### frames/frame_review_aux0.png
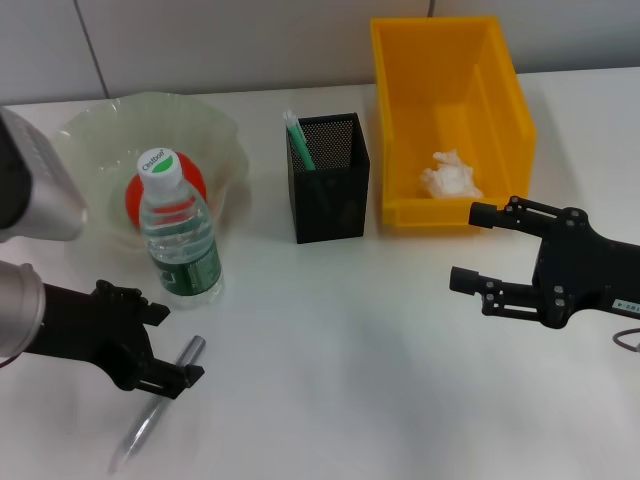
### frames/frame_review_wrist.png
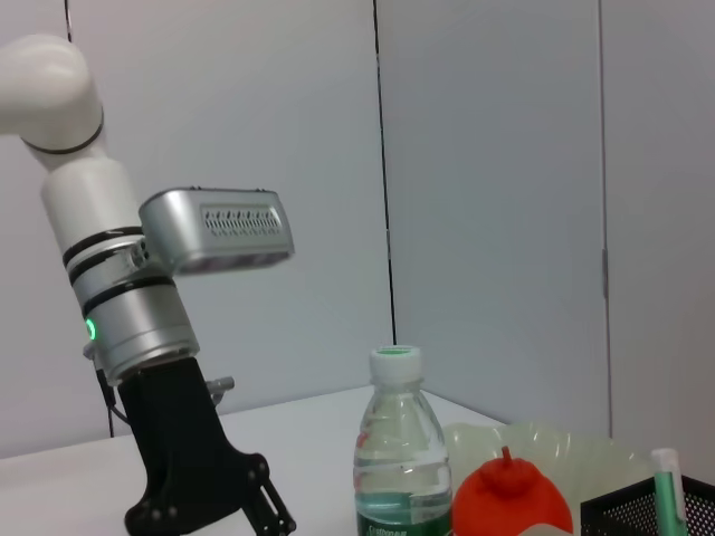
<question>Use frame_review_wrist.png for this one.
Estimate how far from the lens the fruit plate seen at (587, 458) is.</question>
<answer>The depth is 579 millimeters.</answer>
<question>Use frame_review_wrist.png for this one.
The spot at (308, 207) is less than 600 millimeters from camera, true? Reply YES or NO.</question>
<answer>NO.</answer>
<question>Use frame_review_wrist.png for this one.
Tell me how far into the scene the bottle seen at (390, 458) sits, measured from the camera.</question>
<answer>Depth: 397 millimeters.</answer>
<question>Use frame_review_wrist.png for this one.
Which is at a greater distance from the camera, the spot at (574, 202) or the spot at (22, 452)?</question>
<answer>The spot at (22, 452) is further away.</answer>
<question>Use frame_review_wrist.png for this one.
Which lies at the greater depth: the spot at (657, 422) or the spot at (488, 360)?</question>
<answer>The spot at (488, 360) is farther.</answer>
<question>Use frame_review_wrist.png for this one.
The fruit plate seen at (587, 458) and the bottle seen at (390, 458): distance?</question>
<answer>Approximately 256 millimeters.</answer>
